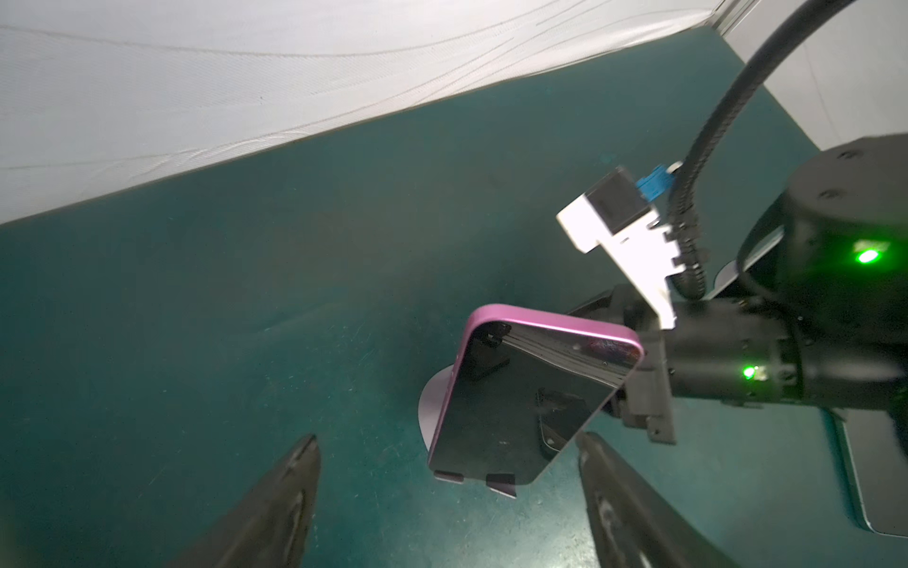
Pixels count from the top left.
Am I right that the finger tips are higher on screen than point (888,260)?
no
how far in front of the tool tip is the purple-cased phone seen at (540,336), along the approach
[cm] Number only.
3.7
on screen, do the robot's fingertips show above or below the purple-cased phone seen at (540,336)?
below
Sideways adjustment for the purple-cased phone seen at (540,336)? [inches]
right by 1.4
